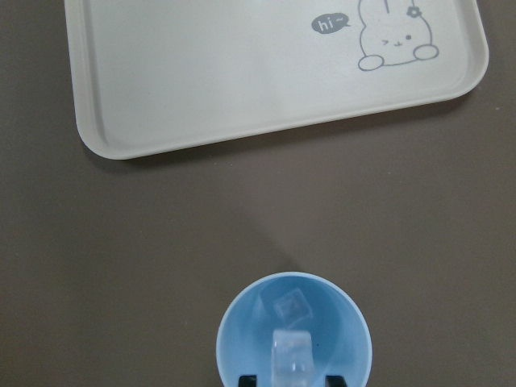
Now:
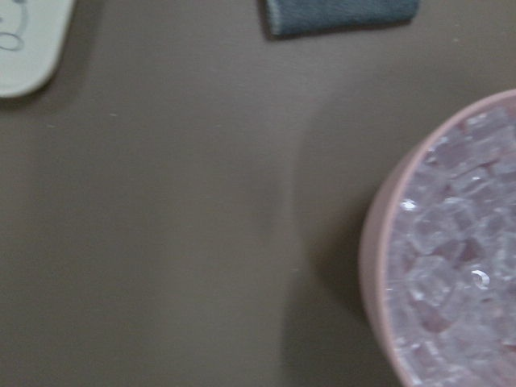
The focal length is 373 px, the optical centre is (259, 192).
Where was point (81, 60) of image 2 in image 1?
[495, 42]
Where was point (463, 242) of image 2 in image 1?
out of view
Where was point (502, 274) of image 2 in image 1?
out of view
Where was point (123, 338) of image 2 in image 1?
out of view
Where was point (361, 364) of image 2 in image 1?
out of view
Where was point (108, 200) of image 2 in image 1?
out of view
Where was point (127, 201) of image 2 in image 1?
out of view
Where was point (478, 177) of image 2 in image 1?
out of view
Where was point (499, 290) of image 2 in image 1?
out of view
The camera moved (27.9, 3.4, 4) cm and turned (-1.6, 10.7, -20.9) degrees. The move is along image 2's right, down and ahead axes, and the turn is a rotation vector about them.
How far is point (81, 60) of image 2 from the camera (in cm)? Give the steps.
Same point in image 1: (495, 42)
Lens distortion: small
Without the rotation = (495, 42) rotated by (1.6, -10.7, 20.9) degrees = (444, 120)
Shift in x = 444 - 81 = 363 px
Pixels from centre = 444 - 259 = 185 px
Depth = (focal length · move right - pixels from centre · move ahead) / shift = (373 · 27.9 - 185 · 4) / 363 = (10406.7 - 740) / 363 = 9666.7 / 363 = 26.6 cm
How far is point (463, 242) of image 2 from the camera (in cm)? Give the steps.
Same point in image 1: out of view, so can't triangulate
Depth ≈ 24.8 cm
